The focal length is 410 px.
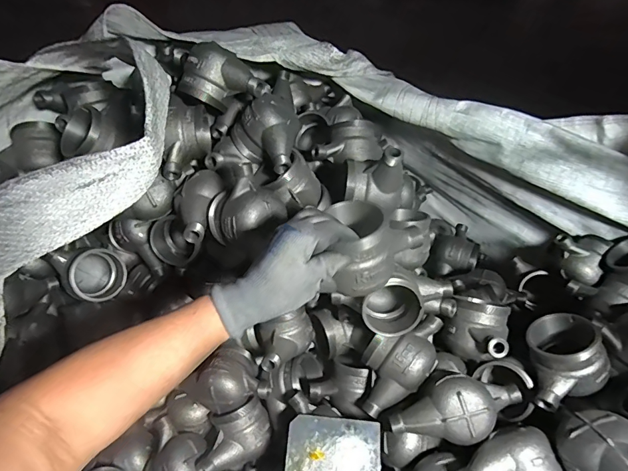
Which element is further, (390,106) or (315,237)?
(390,106)

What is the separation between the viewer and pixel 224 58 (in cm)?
58.5

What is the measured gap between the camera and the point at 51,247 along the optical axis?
0.400 meters

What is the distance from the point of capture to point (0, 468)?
243 millimetres

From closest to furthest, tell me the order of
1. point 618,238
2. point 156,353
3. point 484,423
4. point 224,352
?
point 156,353, point 484,423, point 224,352, point 618,238

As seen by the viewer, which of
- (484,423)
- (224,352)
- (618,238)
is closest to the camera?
(484,423)

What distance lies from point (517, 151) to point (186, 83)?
553mm

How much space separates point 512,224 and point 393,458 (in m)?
0.592

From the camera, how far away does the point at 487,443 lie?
497 mm

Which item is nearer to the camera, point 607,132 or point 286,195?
point 286,195

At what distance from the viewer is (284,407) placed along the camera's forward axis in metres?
0.622

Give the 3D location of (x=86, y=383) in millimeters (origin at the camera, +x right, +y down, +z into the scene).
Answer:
(-179, 116, 304)

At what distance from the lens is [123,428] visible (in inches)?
12.79

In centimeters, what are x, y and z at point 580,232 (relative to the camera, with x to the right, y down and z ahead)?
(48.1, -0.5, 77.4)

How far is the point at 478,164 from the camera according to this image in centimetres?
83.3

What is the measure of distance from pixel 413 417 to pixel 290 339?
0.661ft

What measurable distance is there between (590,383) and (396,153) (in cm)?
36.6

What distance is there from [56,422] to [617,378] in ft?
2.049

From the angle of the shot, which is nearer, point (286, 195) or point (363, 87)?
point (286, 195)

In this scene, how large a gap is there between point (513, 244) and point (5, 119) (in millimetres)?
1036

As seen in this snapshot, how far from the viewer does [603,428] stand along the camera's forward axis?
45.3cm

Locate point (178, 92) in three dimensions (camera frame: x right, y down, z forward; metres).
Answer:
(-0.212, -0.222, 0.627)

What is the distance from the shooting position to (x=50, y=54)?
49.8cm
